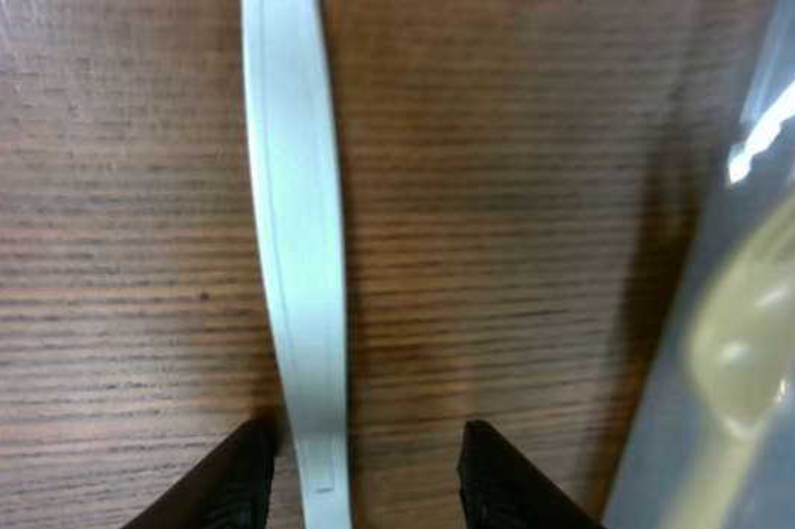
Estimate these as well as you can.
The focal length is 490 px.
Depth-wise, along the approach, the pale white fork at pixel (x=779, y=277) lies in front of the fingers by 1.7 cm.
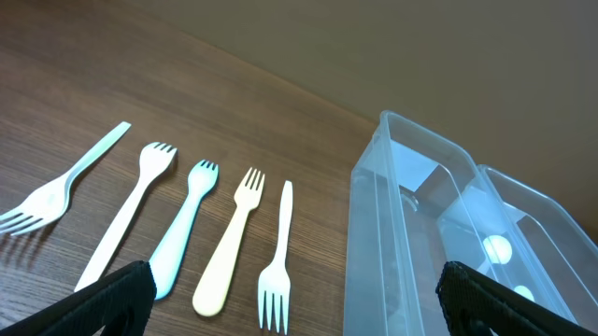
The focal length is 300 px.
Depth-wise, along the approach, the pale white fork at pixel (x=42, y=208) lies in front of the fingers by 10.9 cm.
